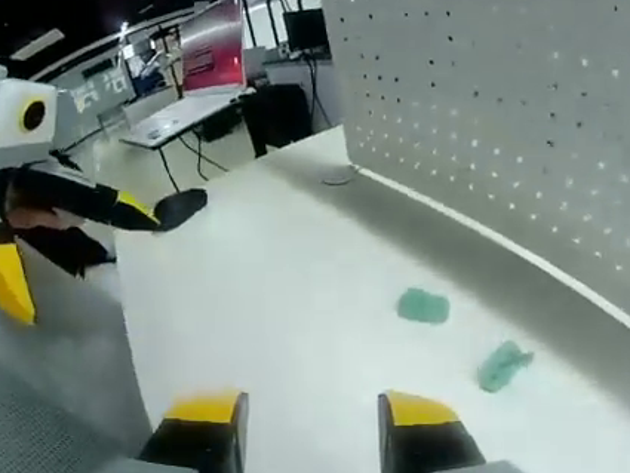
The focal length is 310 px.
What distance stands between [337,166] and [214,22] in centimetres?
50.3

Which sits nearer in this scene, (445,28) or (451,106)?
(445,28)

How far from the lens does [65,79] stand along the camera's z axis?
423.6cm

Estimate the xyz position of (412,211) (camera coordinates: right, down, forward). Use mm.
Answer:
(120, -31, 371)

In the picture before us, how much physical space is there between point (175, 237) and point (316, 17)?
2.804m

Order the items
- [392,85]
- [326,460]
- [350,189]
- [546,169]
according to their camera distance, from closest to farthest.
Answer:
1. [326,460]
2. [546,169]
3. [392,85]
4. [350,189]

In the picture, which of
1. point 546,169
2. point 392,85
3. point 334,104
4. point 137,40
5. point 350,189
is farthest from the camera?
point 137,40

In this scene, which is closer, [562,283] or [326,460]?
[326,460]

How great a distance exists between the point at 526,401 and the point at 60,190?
0.399m

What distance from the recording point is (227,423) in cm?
7.5

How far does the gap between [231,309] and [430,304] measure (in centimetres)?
18.6

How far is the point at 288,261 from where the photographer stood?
1.113ft

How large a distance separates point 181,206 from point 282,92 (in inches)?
91.25

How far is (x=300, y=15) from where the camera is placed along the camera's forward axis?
2.327 metres

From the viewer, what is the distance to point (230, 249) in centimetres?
37.2

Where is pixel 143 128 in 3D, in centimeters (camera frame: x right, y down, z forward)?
(-42.6, -27.4, 66.5)

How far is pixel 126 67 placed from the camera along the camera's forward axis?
184.67 inches

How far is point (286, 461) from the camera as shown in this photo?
0.173 metres

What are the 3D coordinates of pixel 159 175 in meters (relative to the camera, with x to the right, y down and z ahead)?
(-1.568, -0.627, 2.860)

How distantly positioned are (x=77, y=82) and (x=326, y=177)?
6.924 metres

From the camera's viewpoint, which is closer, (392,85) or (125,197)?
(125,197)

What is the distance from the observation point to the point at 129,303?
0.324m

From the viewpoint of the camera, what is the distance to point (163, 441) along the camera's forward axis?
0.062 meters
